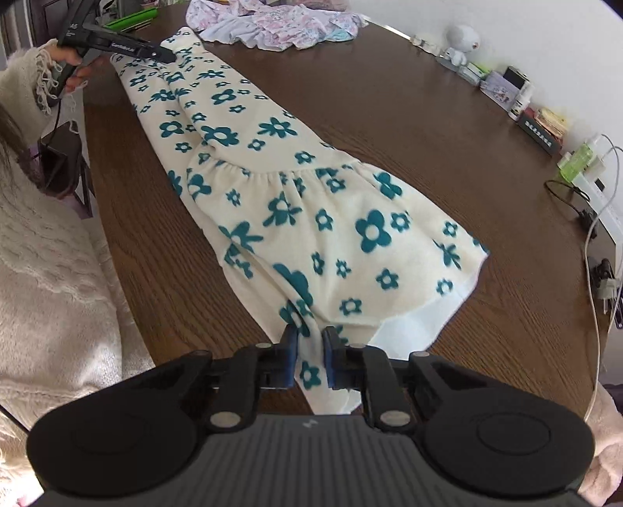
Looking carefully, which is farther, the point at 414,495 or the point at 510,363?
the point at 510,363

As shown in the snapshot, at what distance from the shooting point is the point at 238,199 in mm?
193

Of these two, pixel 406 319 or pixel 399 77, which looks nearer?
pixel 406 319

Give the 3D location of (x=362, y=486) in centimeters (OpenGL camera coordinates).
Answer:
(0.9, -3.7, -3.8)

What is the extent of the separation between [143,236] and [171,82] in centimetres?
20.3

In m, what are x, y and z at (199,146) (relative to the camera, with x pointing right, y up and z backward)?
(-0.096, 0.101, -0.221)

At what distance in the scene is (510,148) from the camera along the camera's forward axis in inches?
14.68

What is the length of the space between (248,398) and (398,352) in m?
0.11

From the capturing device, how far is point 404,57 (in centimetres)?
48.4

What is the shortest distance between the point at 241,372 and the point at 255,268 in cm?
10.7

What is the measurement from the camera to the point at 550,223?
0.29 metres

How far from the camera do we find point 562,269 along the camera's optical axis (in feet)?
0.84

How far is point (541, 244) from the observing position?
0.27m

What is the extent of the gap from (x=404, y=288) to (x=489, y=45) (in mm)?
721

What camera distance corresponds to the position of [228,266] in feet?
0.62

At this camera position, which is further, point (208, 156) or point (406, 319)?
point (208, 156)

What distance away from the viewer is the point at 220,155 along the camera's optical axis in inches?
8.11

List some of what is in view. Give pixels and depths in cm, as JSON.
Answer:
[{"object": "brown table", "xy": [389, 117], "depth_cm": 32.6}]
